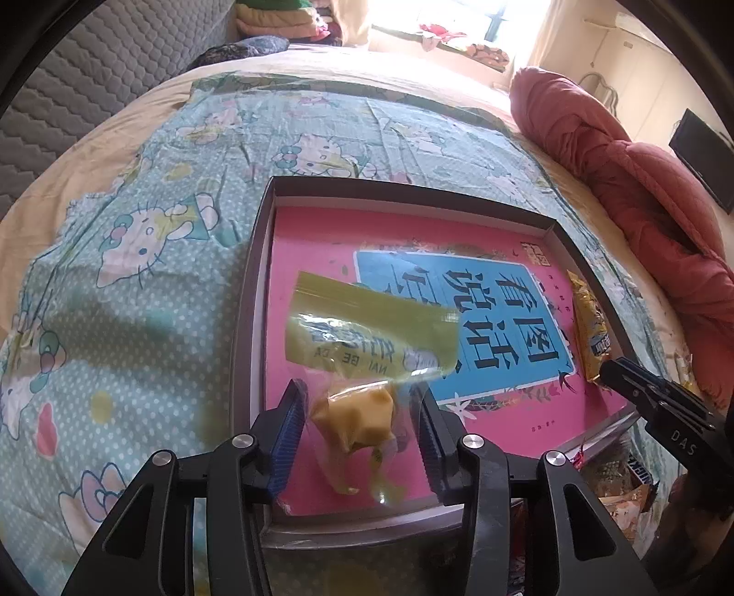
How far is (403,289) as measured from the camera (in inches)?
7.42

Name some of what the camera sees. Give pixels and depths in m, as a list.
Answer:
- green milk-candy packet [367,330]: 0.109 m
- shallow dark-rimmed box [257,284]: 0.149 m

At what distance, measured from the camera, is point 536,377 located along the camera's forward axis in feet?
0.555

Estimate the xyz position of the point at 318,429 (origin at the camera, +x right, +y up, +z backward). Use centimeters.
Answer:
(-1.7, -4.4, -10.2)

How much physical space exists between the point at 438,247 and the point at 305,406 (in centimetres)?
17.2

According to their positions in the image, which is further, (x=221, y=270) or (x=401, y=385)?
(x=221, y=270)

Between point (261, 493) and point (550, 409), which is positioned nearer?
point (261, 493)

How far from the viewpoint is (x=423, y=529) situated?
84mm

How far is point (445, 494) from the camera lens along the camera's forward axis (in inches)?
2.48

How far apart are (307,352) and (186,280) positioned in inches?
4.33

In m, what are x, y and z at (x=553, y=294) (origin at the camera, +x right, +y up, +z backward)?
(0.183, 0.020, -0.226)

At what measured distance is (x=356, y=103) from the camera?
393 mm

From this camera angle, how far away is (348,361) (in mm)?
105

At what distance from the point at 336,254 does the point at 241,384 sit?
0.380 feet

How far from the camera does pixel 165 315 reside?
0.451 ft

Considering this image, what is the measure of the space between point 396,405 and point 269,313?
9.2cm

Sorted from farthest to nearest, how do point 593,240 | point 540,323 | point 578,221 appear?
point 578,221 → point 593,240 → point 540,323

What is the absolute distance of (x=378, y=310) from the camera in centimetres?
11.2
